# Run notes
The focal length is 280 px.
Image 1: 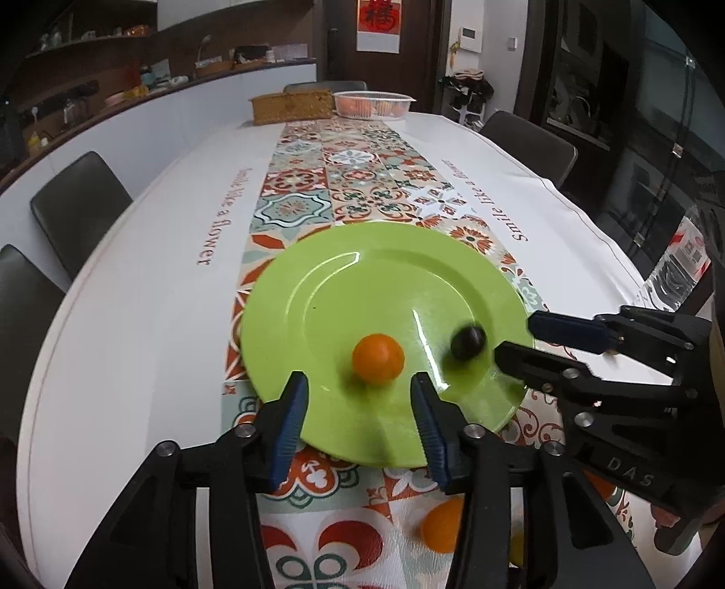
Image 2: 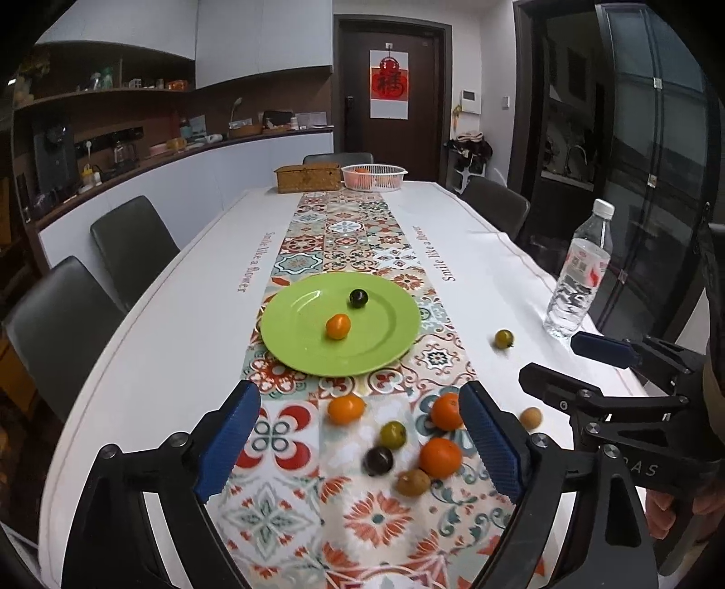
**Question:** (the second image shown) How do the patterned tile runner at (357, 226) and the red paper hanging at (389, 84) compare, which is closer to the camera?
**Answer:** the patterned tile runner

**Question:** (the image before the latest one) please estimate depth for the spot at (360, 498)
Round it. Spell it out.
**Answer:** thirteen centimetres

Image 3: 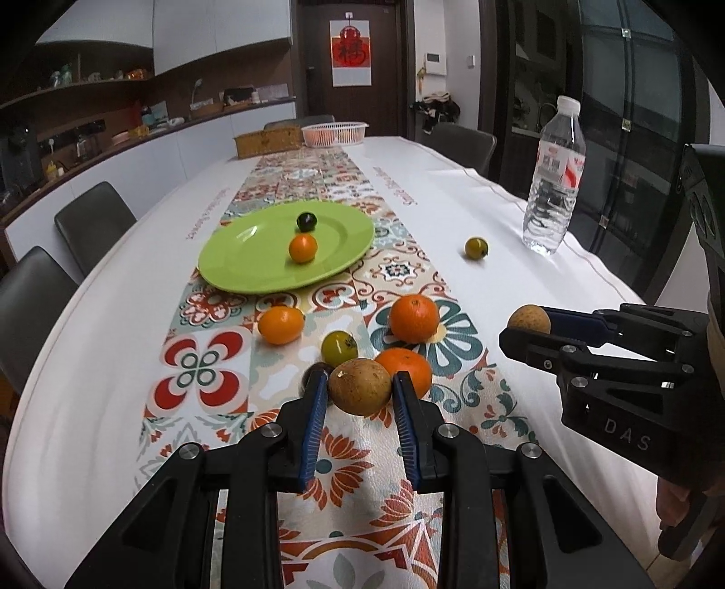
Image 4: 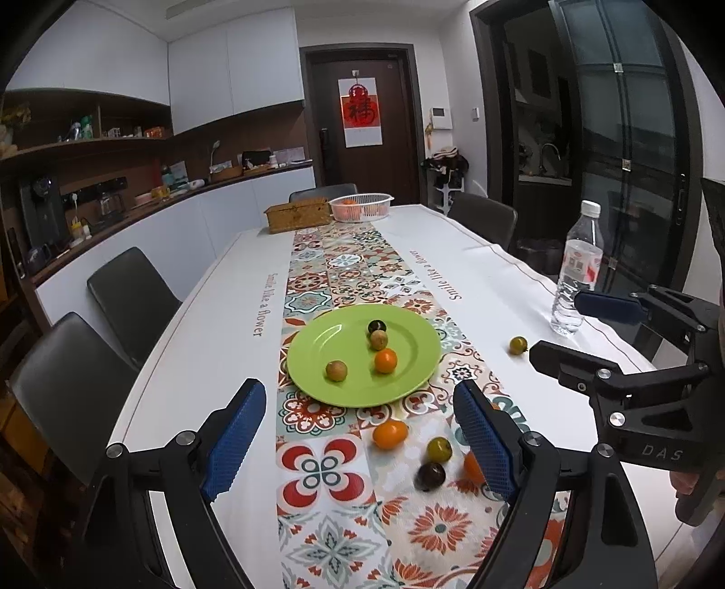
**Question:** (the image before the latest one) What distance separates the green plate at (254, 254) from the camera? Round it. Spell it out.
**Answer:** thirty-two centimetres

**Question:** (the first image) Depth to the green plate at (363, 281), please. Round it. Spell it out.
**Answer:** twenty-three centimetres

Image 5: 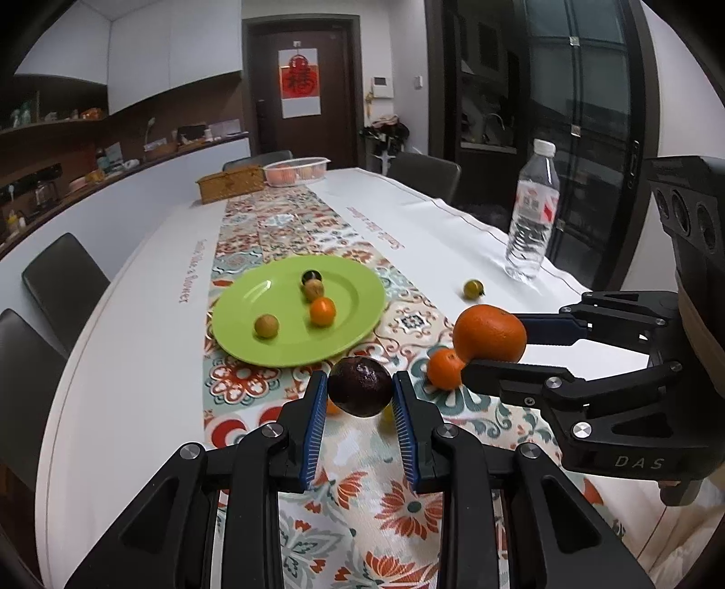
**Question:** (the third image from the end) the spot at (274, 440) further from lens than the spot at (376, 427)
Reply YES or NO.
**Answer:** NO

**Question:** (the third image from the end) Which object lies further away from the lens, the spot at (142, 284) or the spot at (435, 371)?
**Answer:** the spot at (142, 284)

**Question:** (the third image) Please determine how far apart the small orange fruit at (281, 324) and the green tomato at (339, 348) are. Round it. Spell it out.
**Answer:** five centimetres

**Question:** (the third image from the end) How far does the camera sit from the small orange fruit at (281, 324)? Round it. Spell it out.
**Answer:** twenty-one centimetres

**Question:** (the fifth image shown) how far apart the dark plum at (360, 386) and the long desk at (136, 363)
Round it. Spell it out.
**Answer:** thirty-four centimetres

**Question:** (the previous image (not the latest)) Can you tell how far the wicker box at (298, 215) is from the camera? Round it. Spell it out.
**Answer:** one hundred five centimetres

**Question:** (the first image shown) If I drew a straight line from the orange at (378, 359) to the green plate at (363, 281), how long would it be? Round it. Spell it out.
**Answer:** nine centimetres

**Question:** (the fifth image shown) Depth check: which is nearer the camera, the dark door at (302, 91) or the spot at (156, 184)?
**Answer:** the spot at (156, 184)

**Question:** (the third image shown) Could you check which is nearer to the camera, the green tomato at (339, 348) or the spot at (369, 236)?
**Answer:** the green tomato at (339, 348)

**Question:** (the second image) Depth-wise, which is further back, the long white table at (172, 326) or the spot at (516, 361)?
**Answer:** the long white table at (172, 326)

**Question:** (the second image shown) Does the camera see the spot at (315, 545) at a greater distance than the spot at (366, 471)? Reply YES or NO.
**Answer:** NO

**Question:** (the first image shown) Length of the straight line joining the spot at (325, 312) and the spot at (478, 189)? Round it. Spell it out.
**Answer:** thirty-four centimetres

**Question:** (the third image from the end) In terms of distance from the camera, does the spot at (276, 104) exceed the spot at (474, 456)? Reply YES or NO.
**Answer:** YES

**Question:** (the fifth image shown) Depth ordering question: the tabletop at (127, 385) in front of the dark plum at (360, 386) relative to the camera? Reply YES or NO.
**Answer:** NO

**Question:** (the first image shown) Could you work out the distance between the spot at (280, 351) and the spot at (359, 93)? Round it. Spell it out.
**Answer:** one hundred two centimetres

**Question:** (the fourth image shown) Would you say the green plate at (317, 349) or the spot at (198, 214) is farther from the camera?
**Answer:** the spot at (198, 214)

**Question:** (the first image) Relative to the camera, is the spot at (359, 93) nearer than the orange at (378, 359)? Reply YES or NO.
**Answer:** NO

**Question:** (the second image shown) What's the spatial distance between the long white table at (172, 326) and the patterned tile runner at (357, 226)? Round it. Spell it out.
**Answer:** fifty centimetres

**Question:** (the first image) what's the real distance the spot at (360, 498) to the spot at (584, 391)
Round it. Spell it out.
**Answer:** thirteen centimetres

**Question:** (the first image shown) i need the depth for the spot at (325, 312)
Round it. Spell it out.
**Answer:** twenty-one centimetres

